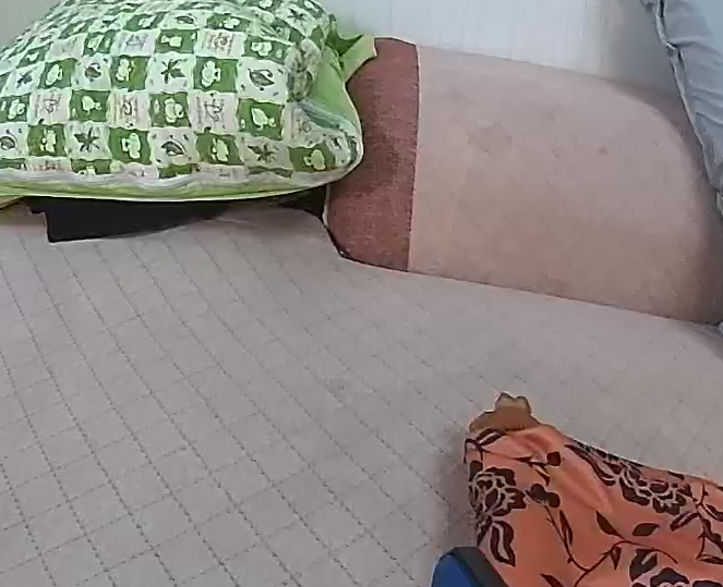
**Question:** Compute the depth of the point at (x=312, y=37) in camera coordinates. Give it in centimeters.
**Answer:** 74.2 cm

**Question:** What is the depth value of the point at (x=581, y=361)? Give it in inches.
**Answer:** 25.4 in

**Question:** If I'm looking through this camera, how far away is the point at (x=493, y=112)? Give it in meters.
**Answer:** 0.759 m

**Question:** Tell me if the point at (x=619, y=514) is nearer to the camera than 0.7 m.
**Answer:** Yes

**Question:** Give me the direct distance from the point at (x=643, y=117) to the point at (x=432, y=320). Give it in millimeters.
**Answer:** 413 mm

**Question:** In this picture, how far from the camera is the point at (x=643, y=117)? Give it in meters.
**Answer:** 0.789 m

